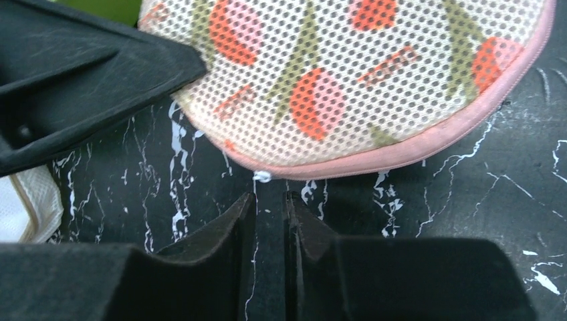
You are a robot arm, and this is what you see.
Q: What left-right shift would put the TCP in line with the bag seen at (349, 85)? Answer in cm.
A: Right: 3.3 centimeters.
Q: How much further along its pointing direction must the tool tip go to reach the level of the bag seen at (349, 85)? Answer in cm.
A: 1.1 centimeters.
